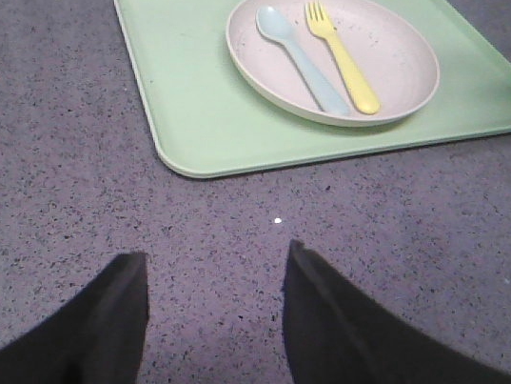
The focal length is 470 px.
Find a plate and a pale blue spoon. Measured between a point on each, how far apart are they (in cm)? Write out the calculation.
Plate: at (396, 59), depth: about 46.1 cm
Pale blue spoon: at (273, 26), depth: about 46.2 cm
Offset across the image: about 12.5 cm
Depth offset = 46.2 - 46.1 = 0.1 cm
Total distance = sqrt(offset across the image^2 + depth offset^2) = sqrt(12.5^2 + 0.1^2) = 12.5 cm
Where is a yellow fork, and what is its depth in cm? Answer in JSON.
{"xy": [365, 102], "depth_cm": 41.0}
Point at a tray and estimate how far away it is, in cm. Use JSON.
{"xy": [213, 127], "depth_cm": 38.2}
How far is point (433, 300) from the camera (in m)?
0.312
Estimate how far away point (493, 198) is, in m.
0.375
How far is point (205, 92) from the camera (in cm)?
40.7
